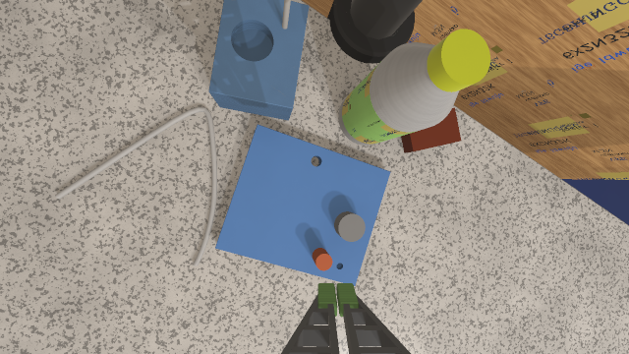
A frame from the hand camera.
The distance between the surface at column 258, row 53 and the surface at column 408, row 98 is 5.6 inches.
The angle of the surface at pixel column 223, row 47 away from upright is 90°.
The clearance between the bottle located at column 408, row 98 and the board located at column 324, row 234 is 0.7 inches.
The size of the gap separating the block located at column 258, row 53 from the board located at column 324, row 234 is 0.5 inches.
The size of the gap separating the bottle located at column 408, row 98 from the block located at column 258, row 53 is 2.0 inches.
